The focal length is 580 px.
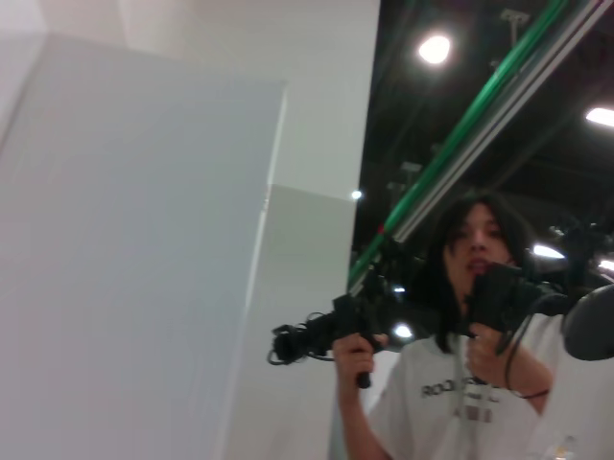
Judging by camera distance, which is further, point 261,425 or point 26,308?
point 261,425

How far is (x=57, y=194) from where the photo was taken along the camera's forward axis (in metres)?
0.76

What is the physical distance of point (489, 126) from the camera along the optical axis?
9.444 feet

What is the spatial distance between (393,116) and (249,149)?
3.23 meters

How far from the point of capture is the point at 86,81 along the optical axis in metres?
0.81

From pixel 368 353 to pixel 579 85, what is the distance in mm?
2819

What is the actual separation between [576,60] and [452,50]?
663 millimetres

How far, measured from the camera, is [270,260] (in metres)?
1.58

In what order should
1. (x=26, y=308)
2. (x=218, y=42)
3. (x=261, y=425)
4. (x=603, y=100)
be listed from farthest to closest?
(x=603, y=100) > (x=218, y=42) > (x=261, y=425) > (x=26, y=308)

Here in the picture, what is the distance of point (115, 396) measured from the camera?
689 mm

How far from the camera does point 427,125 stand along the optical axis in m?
3.88

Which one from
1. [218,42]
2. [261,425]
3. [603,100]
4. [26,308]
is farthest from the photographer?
[603,100]

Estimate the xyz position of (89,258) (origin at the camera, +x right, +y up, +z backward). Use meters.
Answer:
(-0.263, -0.033, -0.735)

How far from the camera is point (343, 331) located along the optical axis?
0.90 metres

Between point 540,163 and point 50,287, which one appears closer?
point 50,287

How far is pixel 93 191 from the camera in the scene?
0.77 meters

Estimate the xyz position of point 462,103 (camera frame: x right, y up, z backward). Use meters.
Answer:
(1.007, 0.802, -3.647)

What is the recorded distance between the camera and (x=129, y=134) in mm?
799

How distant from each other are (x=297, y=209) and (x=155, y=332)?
0.95 m

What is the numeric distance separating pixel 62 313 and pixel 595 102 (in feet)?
10.61

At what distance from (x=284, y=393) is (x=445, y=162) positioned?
6.840 feet

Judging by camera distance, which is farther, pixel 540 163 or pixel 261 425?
pixel 540 163

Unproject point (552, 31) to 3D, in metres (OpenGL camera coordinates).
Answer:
(1.049, 0.840, -2.463)
